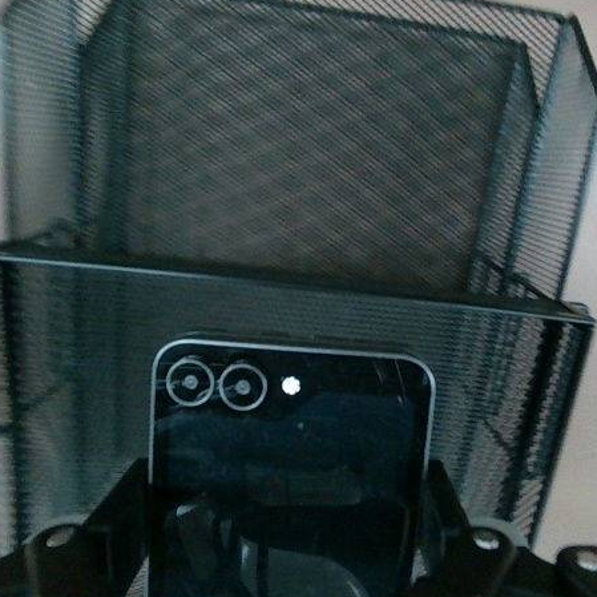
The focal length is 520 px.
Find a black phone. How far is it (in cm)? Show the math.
Pixel: (289, 452)
Edges: (151, 472), (422, 479)
Apparent span = √((422 - 151)² + (479 - 472)²) = 271 px
True span ≈ 7.2 cm
Distance from the camera = focal length · true span / apparent span = 520 · 7.2 / 271 = 13.8 cm
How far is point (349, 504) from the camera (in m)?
0.137
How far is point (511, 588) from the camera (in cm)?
9.8
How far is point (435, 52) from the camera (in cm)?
31.8
